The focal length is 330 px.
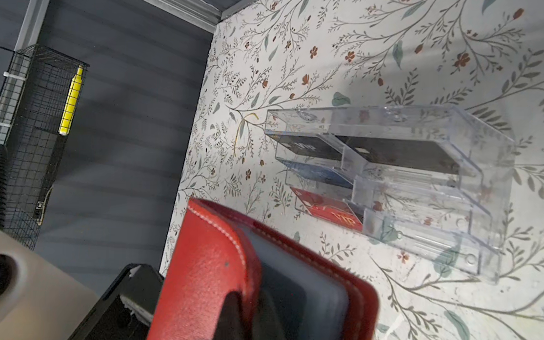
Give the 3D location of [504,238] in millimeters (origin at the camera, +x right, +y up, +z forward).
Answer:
(172, -45, 265)

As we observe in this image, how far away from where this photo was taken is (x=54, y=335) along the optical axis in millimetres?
159

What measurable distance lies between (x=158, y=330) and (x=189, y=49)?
78.5 centimetres

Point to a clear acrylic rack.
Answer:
[407,182]

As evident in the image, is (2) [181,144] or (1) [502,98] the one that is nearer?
(1) [502,98]

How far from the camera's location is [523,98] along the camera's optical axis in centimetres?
26.6

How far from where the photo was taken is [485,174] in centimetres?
27.9

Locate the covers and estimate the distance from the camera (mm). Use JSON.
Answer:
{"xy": [204, 269], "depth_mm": 114}

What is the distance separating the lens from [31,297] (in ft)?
0.50

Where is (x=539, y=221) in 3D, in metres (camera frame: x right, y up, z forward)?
(0.187, -0.031, 0.251)

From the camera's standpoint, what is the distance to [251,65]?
2.011ft

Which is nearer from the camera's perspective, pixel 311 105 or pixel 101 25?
pixel 311 105

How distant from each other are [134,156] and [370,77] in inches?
23.08

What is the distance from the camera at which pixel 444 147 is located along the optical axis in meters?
0.22

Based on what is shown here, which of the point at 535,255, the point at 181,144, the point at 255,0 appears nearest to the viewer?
the point at 535,255

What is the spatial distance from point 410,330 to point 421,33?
10.46 inches

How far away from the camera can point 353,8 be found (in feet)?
1.39

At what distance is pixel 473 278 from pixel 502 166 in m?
0.09

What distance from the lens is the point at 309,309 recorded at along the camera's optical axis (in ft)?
0.31
